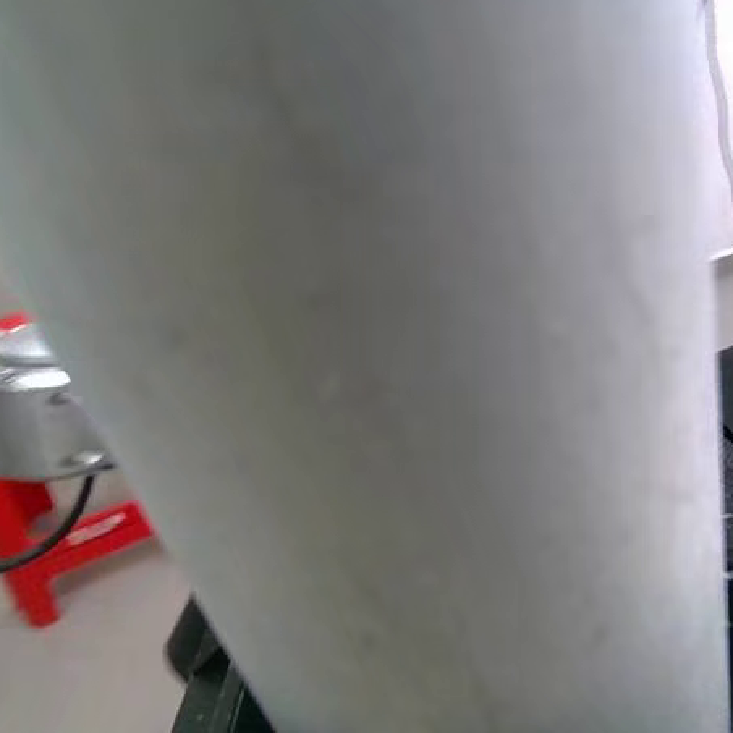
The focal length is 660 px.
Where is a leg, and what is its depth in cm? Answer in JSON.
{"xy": [402, 327], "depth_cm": 4.6}
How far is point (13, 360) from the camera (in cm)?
27.9
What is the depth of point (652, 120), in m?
0.047
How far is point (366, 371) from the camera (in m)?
0.048
